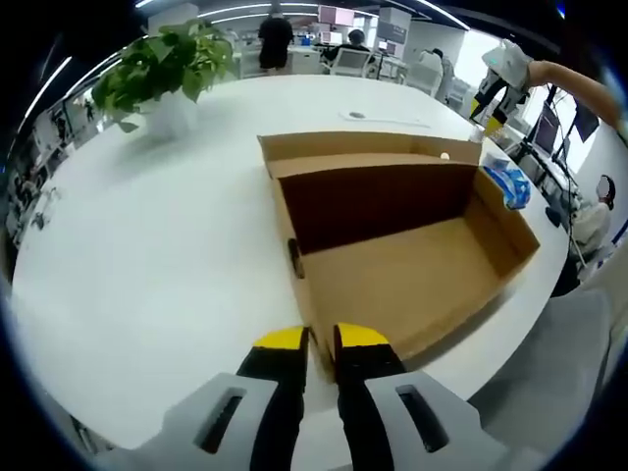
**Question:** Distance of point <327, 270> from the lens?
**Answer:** Roughly 21.2 cm.

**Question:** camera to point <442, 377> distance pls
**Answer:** 15.0 cm.

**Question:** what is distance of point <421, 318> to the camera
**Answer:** 18.1 cm from the camera.

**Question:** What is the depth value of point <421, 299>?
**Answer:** Roughly 19.4 cm.

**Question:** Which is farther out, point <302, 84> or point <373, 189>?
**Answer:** Point <302, 84> is the farther one.

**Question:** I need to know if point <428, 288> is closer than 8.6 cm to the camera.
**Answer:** nope

